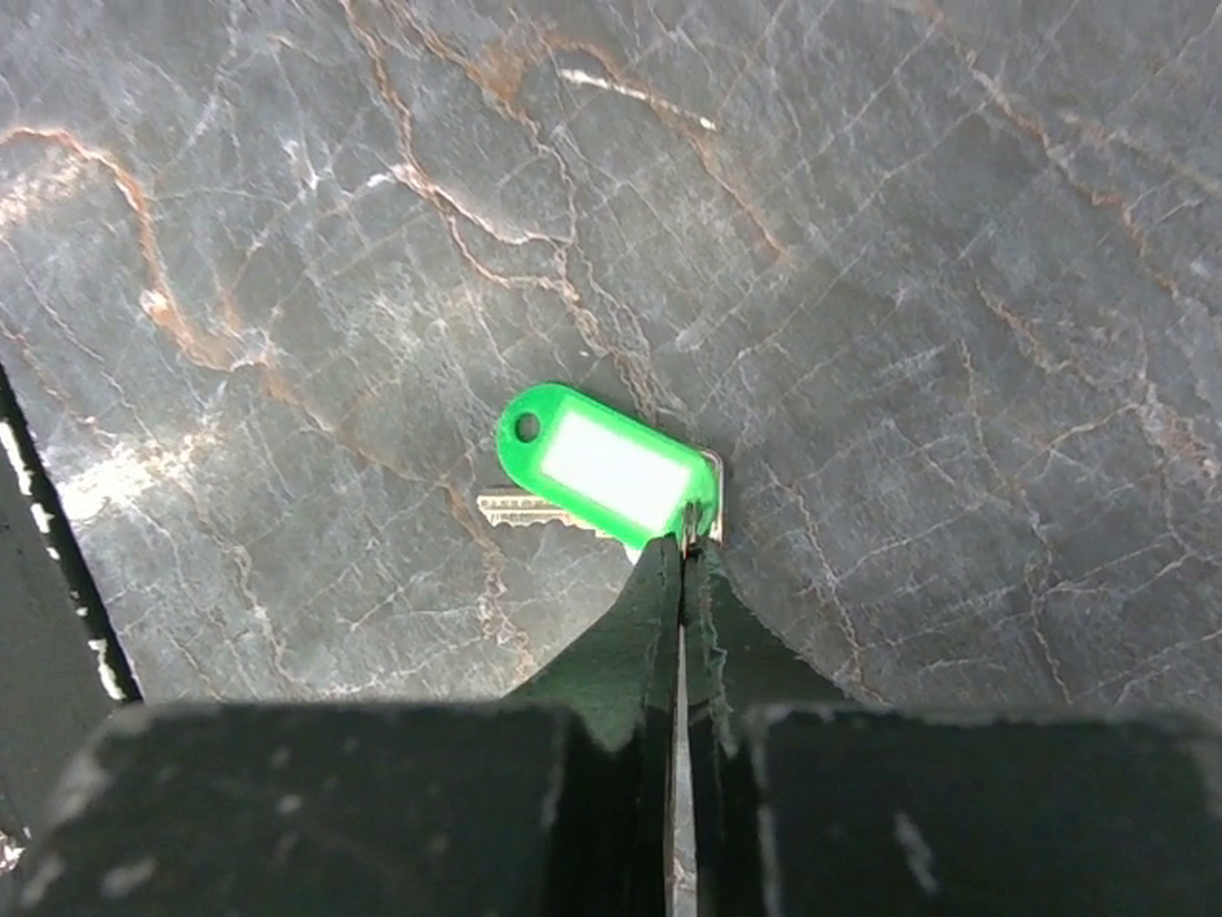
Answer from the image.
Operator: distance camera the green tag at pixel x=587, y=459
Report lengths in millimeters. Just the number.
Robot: 161
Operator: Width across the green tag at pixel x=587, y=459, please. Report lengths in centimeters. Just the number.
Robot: 2.2
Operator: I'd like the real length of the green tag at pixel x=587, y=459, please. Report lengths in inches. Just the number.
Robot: 1.9
